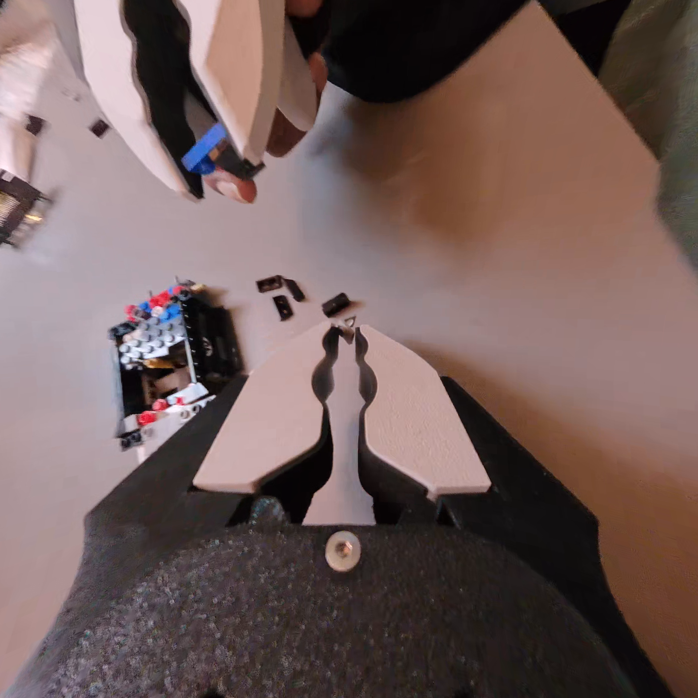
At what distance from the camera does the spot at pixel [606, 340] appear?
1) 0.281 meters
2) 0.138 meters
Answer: 2
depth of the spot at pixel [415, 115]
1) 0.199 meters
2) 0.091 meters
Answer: 1
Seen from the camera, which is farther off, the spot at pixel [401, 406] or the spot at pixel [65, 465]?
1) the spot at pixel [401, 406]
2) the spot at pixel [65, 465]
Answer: 2
